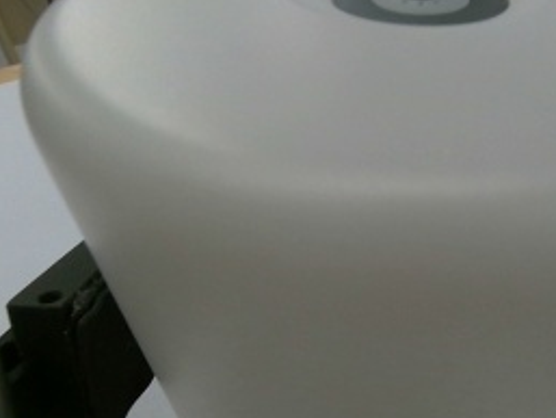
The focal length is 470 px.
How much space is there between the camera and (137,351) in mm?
83

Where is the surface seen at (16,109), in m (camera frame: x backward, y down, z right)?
(-0.333, -0.066, -0.171)

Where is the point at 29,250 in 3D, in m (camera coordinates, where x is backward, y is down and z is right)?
(-0.223, 0.018, -0.110)

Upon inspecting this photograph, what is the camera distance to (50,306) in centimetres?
7.0

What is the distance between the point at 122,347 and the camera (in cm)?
7.9

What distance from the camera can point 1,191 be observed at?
26.1cm

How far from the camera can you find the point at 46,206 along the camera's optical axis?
0.25 meters

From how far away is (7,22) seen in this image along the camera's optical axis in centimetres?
144.1

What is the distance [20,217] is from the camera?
242mm

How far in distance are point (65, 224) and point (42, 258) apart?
0.02 metres

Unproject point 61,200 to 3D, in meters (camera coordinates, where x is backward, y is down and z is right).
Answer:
(-0.249, -0.004, -0.107)

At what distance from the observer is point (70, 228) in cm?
23.1

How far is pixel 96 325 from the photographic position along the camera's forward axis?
0.07m

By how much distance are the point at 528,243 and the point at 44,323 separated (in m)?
0.07
